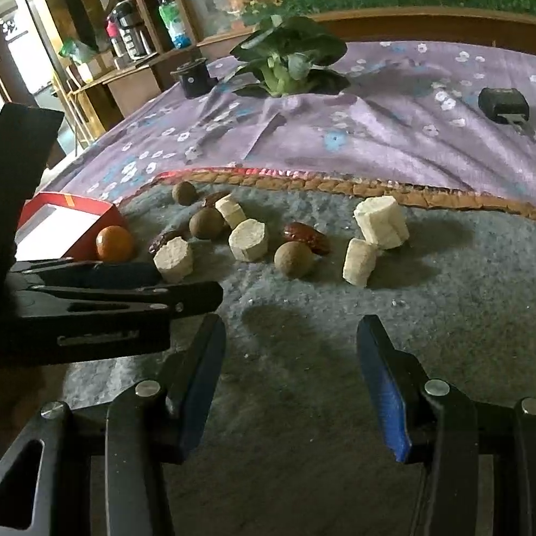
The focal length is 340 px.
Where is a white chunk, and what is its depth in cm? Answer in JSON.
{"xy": [378, 214], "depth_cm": 18.7}
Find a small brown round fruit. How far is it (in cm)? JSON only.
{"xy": [293, 259], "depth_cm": 19.6}
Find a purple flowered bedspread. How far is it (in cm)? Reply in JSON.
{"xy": [408, 119], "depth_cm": 32.2}
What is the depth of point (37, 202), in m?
0.402
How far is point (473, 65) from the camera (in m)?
0.404
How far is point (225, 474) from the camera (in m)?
0.130
